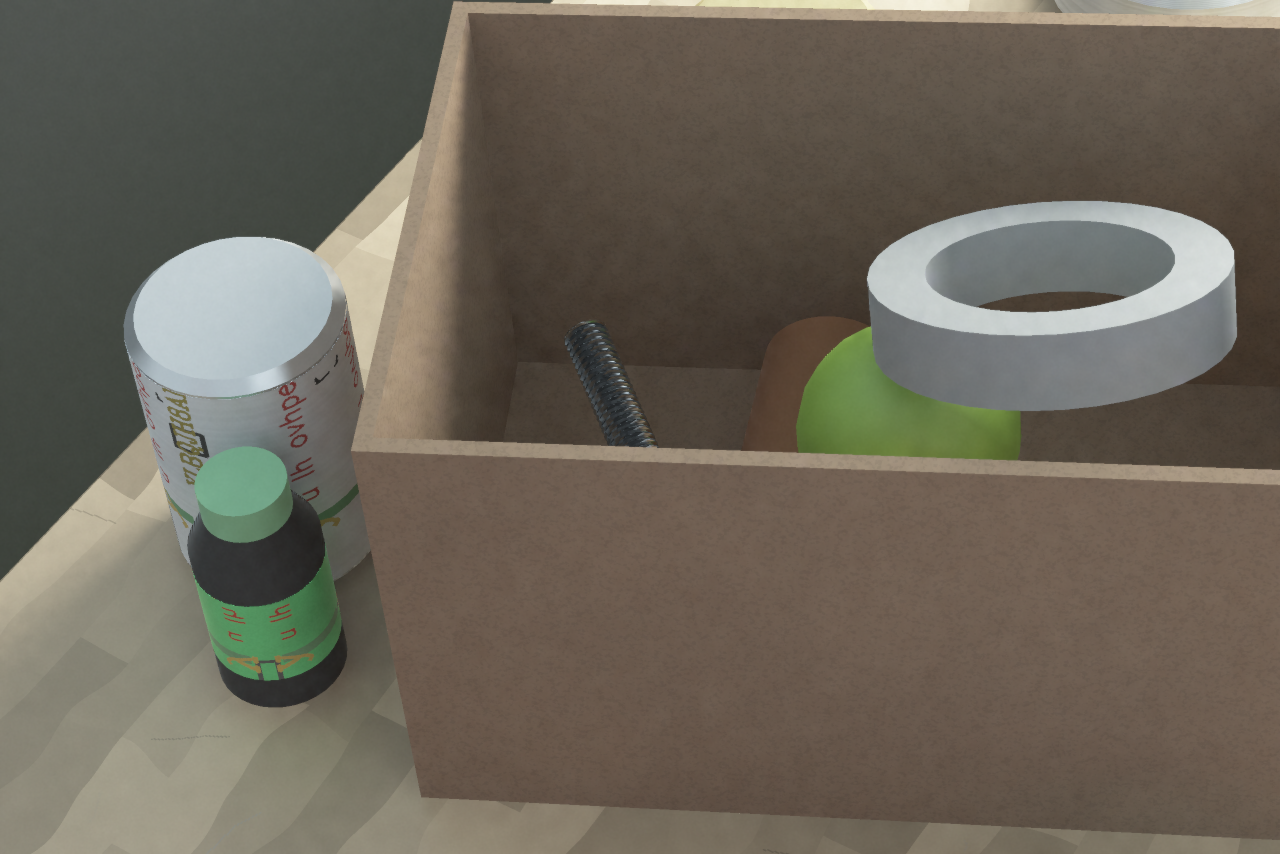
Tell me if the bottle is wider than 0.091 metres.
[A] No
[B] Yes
A
